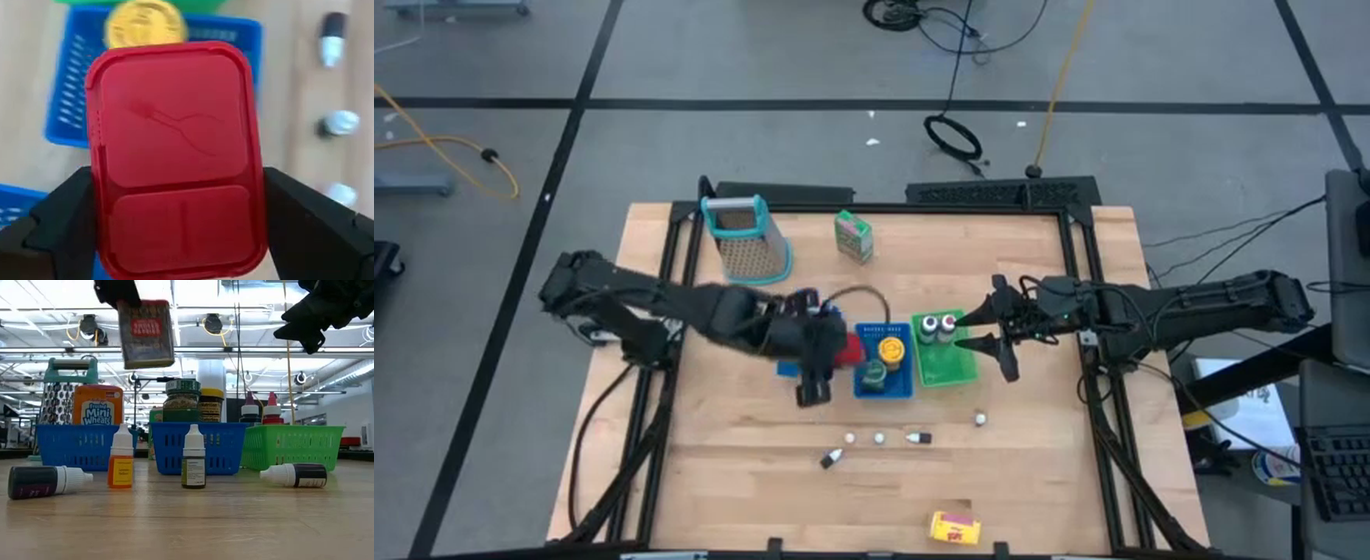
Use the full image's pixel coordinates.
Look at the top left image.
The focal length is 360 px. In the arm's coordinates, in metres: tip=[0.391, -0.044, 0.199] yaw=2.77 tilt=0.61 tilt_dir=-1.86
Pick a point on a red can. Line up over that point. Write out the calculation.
Red can: at (176, 159)
Spot straight below the gripper: (180, 180)
Offset right in the image: about -0.002 m
Offset up in the image: about 0.005 m
Image right, in the arm's axes = (cos(yaw), sin(yaw)) = (cos(2.77), sin(2.77)) = (-0.932, 0.363)
Image up, in the arm's axes = (-sin(yaw), cos(yaw)) = (-0.363, -0.932)
Move = offset right * image right + offset up * image up = -0.002 * (-0.932, 0.363) + 0.005 * (-0.363, -0.932) = (0.000, -0.005) m
Goal = tip + move = (0.391, -0.044) + (0.000, -0.005) = (0.391, -0.049) m
Length of the move = sqrt(0.000^2 + (-0.005)^2) = 0.005 m
Lined up already (within 0.02 m)? 0.005 < 0.02, so yes
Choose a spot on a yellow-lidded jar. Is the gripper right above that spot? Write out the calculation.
Yellow-lidded jar: at (145, 23)
Spot straight below the gripper: (180, 180)
Offset right in the image: about -0.017 m
Offset up in the image: about 0.104 m
Image right, in the arm's axes = (cos(yaw), sin(yaw)) = (cos(2.77), sin(2.77)) = (-0.932, 0.363)
Image up, in the arm's axes = (-sin(yaw), cos(yaw)) = (-0.363, -0.932)
Move = offset right * image right + offset up * image up = -0.017 * (-0.932, 0.363) + 0.104 * (-0.363, -0.932) = (-0.022, -0.103) m
Goal = tip + move = (0.391, -0.044) + (-0.022, -0.103) = (0.369, -0.147) m
Length of the move = sqrt((-0.022)^2 + (-0.103)^2) = 0.105 m
Lined up (within 0.02 m)? 0.105 >= 0.02, so no
